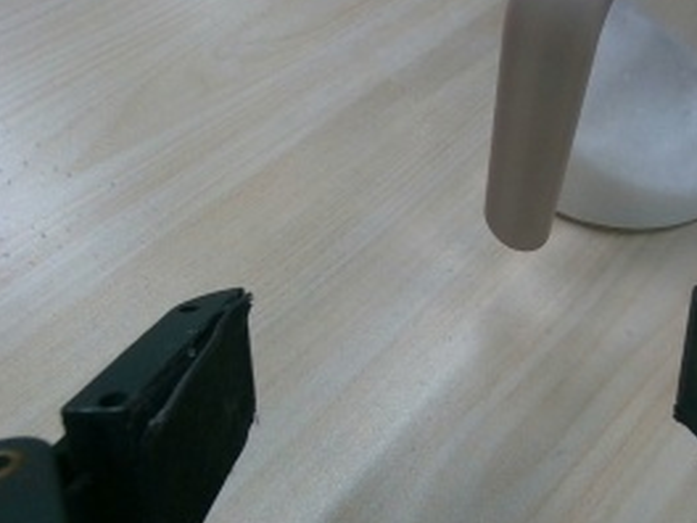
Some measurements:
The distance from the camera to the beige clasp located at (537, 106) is 0.11 m.
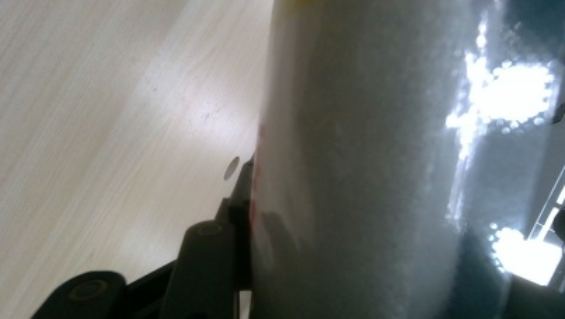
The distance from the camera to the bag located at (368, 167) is 0.06 m.
